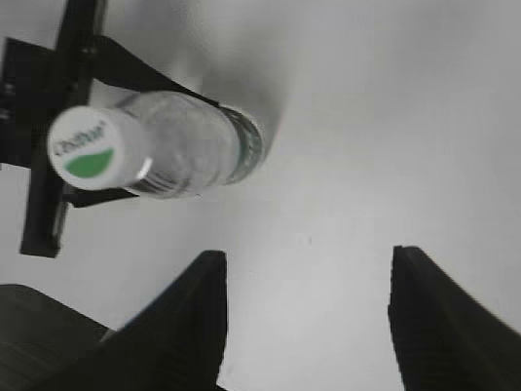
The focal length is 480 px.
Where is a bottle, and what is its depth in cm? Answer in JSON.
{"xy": [161, 145], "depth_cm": 20.4}
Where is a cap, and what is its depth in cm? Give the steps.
Position in the image: (98, 147)
Endpoints: (99, 109), (99, 189)
Span in pixels = 189 − 109 = 80 px
Actual span ≈ 3.0 cm
Depth = focal length × actual span ÷ span in pixels = 480 × 3.0 ÷ 80 = 18.0 cm
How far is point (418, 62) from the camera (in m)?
0.326
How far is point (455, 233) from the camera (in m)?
0.334
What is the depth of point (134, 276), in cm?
37.3
